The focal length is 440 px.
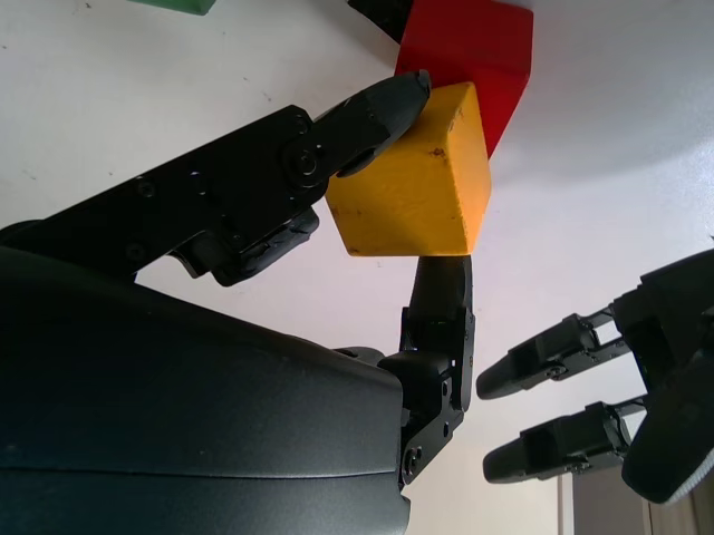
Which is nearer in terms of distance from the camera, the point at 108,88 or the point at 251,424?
the point at 251,424

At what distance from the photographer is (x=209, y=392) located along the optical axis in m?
0.06

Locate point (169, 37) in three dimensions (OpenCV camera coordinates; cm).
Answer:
(-10.4, -12.2, 22.8)

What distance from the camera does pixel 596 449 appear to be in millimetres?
192

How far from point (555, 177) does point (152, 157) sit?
0.27 meters

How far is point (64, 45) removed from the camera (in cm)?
24.7

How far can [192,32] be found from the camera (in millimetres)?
223

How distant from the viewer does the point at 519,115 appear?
0.22 m

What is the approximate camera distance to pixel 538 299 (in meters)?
0.36

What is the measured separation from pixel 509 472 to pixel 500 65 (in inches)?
7.37

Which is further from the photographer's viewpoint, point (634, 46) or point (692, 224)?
point (692, 224)

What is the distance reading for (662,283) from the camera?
19.6cm

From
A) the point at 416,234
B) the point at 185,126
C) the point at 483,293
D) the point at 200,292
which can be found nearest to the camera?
the point at 416,234

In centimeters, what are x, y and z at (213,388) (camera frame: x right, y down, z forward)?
(-2.1, 1.7, 6.1)

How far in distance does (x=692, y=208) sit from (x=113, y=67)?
34.4 centimetres

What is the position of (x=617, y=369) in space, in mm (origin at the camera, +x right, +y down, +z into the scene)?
(250, 100, 433)

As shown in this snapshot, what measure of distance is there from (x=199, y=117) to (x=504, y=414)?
543 mm

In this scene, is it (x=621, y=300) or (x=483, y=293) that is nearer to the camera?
(x=621, y=300)

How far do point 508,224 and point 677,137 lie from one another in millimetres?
106

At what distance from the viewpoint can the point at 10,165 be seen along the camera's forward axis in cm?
35.9

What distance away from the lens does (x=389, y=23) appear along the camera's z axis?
19.7cm

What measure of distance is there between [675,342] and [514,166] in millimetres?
122

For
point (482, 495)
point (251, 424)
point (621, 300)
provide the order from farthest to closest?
point (482, 495)
point (621, 300)
point (251, 424)
